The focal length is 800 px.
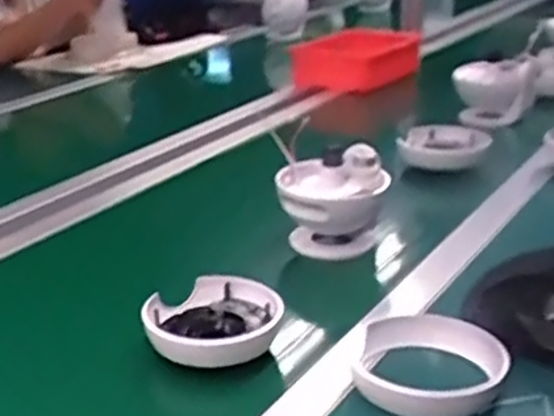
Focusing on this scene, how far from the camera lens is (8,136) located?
1824mm

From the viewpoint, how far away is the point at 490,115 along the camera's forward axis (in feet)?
4.377

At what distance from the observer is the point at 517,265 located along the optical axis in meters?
0.749

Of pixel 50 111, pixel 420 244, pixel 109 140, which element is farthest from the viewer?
pixel 109 140

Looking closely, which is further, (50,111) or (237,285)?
(50,111)

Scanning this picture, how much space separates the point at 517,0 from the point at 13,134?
1225mm

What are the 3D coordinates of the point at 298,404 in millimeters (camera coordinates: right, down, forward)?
(16, 152, 622)

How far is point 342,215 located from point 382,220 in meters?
0.517

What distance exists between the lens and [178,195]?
1.018 m

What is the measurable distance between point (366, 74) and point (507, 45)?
0.733 metres

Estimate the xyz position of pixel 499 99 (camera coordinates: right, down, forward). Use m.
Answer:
(0.343, -0.168, 1.308)

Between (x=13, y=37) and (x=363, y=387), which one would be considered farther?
(x=13, y=37)

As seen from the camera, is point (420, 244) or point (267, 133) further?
point (420, 244)

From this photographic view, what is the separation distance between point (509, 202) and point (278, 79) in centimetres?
120.9

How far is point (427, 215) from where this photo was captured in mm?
1310

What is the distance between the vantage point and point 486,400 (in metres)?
0.604

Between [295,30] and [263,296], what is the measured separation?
1.694m

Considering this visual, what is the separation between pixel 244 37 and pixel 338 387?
193.0 cm

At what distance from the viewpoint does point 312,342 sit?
88.7 cm

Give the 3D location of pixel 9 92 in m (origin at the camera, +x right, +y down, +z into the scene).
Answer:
(-0.689, -0.299, 2.025)

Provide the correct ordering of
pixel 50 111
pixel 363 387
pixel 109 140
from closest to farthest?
pixel 363 387 < pixel 50 111 < pixel 109 140

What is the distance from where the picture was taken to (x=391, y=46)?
1625 millimetres

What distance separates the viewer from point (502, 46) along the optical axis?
2121mm
